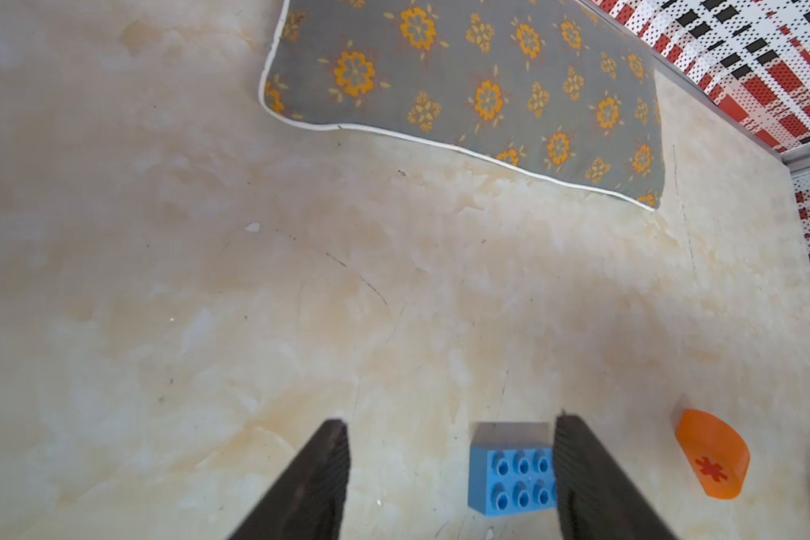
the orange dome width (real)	1.9 inches
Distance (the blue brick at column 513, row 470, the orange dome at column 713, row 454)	8.6 inches
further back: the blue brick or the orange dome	The orange dome
